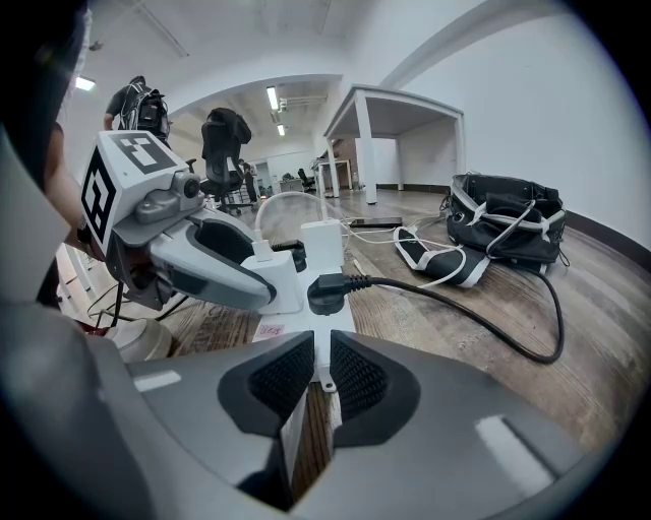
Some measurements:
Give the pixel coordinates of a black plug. [326, 293]
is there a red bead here No
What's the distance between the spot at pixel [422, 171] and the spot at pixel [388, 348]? 2.034 m
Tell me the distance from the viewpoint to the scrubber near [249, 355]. Not found
